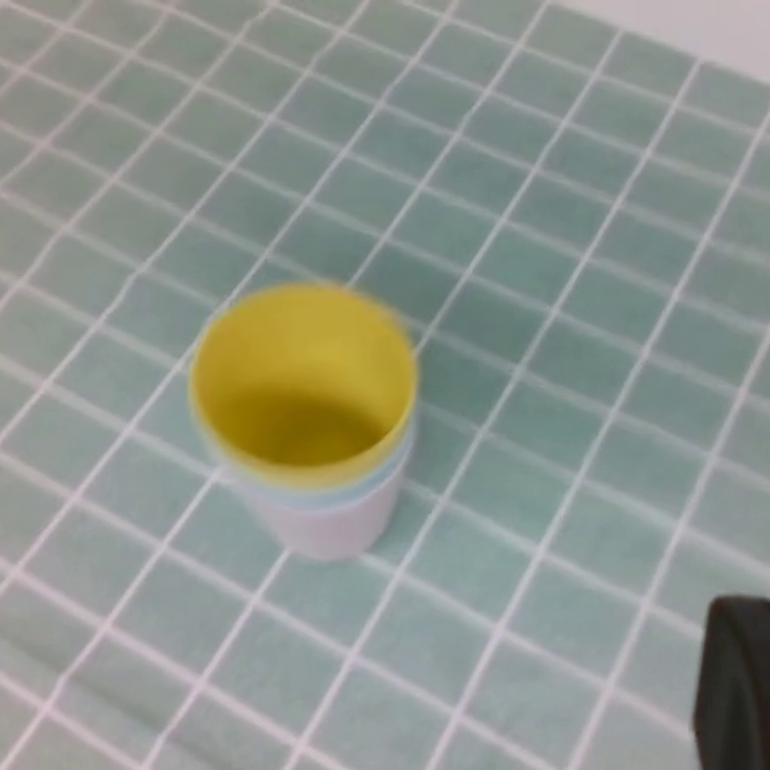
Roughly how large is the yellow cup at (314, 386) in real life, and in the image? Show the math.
Actual size: about 7.7 cm
Endpoints: (191, 386), (417, 386)
Size in the image = 417 - 191 = 226 px
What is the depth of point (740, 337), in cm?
47.1
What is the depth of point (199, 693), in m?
0.395
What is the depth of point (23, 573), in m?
0.419
